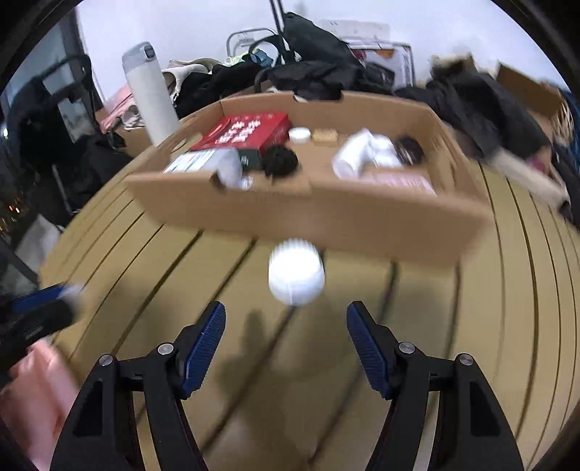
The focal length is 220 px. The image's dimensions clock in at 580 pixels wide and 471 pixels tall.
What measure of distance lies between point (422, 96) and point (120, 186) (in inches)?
28.63

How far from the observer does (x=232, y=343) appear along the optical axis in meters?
0.141

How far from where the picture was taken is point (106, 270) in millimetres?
198

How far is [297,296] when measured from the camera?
0.483 feet

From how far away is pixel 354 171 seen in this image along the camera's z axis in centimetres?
20.6

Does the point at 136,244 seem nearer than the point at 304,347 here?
No

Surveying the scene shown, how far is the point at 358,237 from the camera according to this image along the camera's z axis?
0.485 ft

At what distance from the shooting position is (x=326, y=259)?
17.2 cm

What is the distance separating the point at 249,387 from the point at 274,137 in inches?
10.22

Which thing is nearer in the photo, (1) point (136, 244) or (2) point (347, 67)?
(1) point (136, 244)

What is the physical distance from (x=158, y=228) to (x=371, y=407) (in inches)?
10.22

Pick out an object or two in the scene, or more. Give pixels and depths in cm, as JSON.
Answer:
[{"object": "cardboard box", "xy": [326, 221], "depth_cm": 14.4}, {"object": "red packet", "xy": [245, 132], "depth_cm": 25.8}, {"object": "round white ribbed jar", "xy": [295, 277], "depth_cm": 14.7}]

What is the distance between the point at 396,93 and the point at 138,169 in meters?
0.632

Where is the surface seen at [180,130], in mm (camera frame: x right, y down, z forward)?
(-137, -149, 239)

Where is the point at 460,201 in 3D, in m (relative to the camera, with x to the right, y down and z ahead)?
(0.101, -0.025, 0.099)

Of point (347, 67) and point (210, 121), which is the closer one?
point (210, 121)

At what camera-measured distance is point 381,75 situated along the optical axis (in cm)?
51.9

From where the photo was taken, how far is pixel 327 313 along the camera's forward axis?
0.147m
